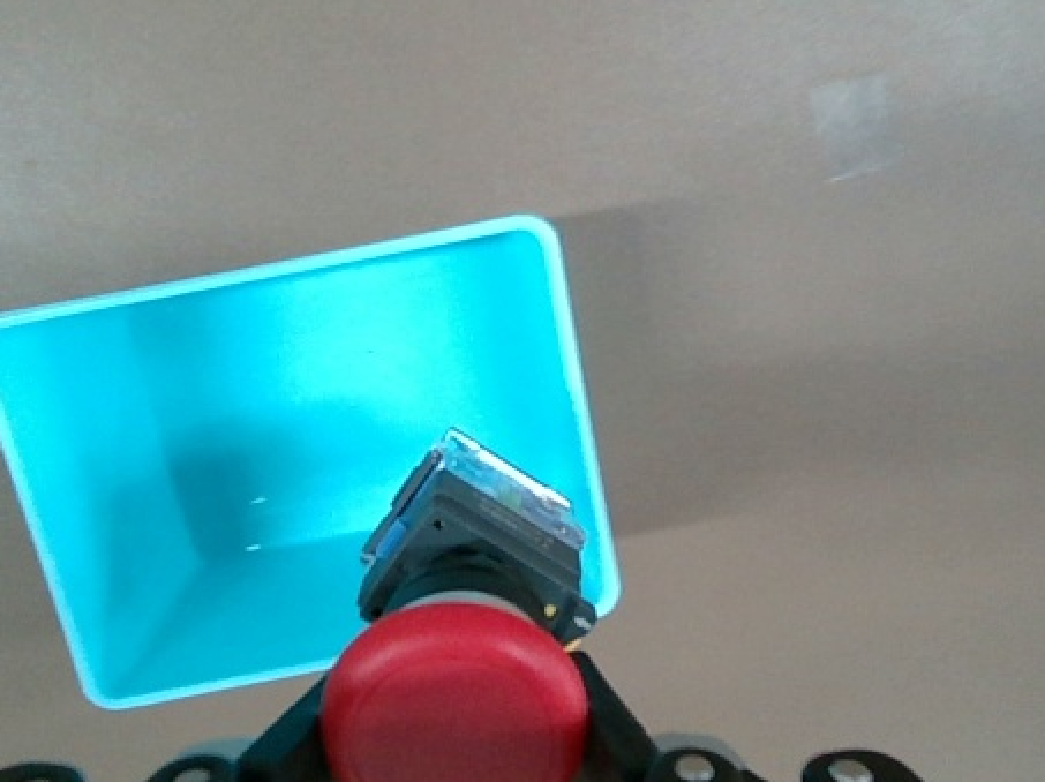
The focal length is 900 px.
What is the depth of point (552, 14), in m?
0.267
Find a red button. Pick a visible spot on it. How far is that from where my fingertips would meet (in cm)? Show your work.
Where the fingertips would meet: pixel (467, 694), depth ≈ 16.4 cm
Red button: pixel (453, 704), depth ≈ 12.0 cm
Forward = object depth - fingertip depth = 12.0 - 16.4 = -4.4 cm
Right of the fingertips ≈ 0.1 cm
Down from the fingertips ≈ -1.5 cm
Straight-line distance = √(forward² + right² + down²) = √((-4.4)² + 0.1² + (-1.5)²) = 4.6 cm
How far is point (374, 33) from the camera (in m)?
0.265
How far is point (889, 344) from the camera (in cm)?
29.6
